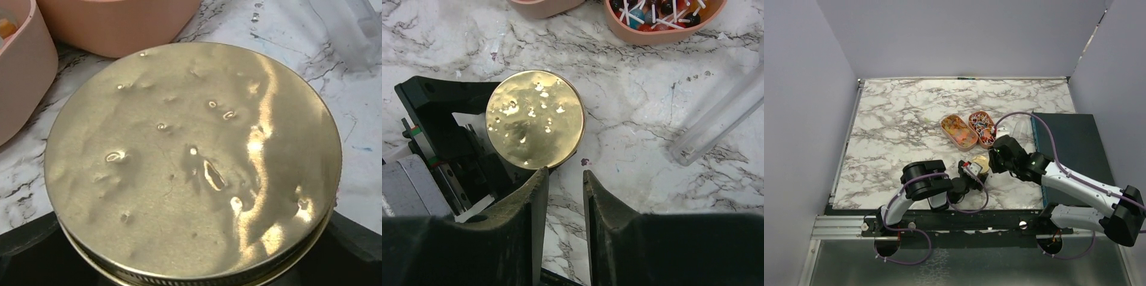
Q: What is the depth value of the round gold metal lid at 195,166 in millimeters? Reply in plain English.
A: From the lens, the round gold metal lid at 195,166 is about 84 mm away.
